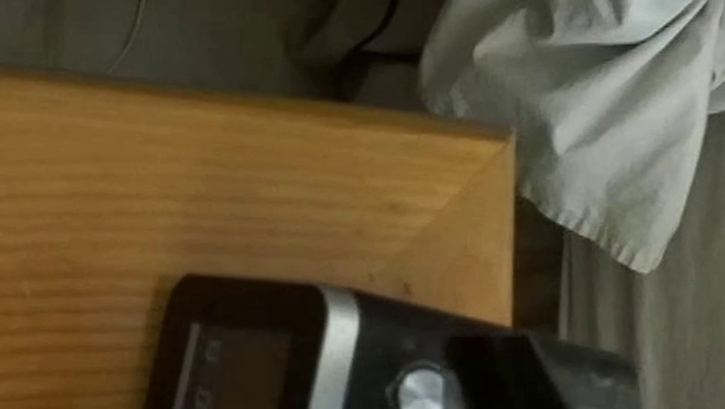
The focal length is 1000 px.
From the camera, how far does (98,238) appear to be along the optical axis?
22.4cm

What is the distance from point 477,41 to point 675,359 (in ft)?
0.659

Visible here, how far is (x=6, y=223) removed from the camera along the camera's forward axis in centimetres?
21.6

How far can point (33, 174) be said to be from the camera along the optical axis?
21.9 centimetres

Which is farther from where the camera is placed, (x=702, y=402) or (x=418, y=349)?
(x=702, y=402)

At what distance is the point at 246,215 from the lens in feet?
0.783

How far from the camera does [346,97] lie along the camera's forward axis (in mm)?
872

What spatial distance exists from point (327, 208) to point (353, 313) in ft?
0.246

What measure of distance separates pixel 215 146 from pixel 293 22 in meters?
0.722

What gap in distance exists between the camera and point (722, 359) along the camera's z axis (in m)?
0.510

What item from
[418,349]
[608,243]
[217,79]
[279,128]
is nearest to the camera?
[418,349]

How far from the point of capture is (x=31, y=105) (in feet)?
0.722

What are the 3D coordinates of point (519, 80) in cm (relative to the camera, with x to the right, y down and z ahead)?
(7.7, -6.1, 50.6)

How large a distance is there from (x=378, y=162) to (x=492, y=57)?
0.915 ft

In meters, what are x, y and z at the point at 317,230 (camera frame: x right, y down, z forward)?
(-0.011, 0.007, 0.246)

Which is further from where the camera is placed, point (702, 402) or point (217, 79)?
point (217, 79)

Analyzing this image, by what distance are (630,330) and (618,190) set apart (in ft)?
0.361

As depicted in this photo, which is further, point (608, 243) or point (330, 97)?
point (330, 97)

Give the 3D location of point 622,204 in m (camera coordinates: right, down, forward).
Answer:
(0.128, 0.001, 0.501)

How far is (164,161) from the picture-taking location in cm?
23.1

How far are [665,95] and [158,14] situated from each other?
541 mm

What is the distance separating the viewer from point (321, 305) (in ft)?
0.573

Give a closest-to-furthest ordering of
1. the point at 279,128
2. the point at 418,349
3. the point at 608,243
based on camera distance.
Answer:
the point at 418,349 → the point at 279,128 → the point at 608,243
